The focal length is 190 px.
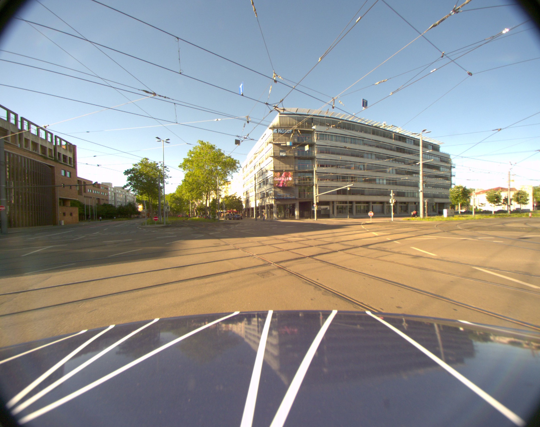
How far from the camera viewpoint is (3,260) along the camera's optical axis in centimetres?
774

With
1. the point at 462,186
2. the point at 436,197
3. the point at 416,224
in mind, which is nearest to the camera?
the point at 416,224

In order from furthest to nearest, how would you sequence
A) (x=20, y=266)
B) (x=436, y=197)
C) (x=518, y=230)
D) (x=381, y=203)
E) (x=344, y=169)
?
(x=436, y=197) > (x=381, y=203) > (x=344, y=169) > (x=518, y=230) > (x=20, y=266)

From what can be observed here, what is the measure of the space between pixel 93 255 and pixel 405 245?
596 inches

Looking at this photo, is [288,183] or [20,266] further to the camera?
[288,183]

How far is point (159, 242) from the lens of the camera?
12.2 m

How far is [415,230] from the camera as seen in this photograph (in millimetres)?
18350

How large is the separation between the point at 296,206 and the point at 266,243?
3514 centimetres

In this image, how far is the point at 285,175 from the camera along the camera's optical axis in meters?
43.3

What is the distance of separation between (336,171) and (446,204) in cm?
6062

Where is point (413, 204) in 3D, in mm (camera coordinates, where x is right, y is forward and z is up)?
(46012, 61108, 3748)

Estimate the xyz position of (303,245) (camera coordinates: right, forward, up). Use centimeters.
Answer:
(180, 1055, -163)

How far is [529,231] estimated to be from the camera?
15368 mm

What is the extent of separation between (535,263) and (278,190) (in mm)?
39650

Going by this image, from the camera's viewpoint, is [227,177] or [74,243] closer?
[74,243]

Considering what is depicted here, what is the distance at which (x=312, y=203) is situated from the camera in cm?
4684

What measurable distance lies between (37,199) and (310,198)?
52.4 meters

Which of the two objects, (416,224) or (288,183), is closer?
(416,224)

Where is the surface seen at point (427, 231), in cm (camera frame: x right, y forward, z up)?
(1341, 1629, -140)

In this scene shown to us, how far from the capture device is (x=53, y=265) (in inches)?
270

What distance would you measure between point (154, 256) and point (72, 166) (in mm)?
61098

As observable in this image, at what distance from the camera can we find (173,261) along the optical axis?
7042 mm

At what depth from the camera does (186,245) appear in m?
10.6
